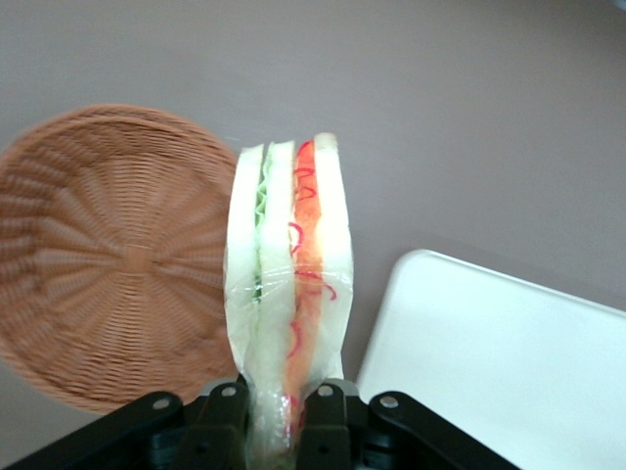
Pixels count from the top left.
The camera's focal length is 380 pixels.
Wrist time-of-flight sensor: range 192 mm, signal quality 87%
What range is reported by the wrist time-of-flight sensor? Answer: 192 mm
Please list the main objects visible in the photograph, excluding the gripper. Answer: Wicker basket, wrapped sandwich, white tray
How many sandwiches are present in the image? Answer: One
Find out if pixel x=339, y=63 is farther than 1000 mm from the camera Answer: no
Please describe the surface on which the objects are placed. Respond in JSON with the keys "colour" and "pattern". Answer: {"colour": "grey", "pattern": "plain"}
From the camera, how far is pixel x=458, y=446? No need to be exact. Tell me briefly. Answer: Looks like 91 mm.
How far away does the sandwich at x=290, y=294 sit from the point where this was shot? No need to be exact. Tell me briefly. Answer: Maybe 134 mm.
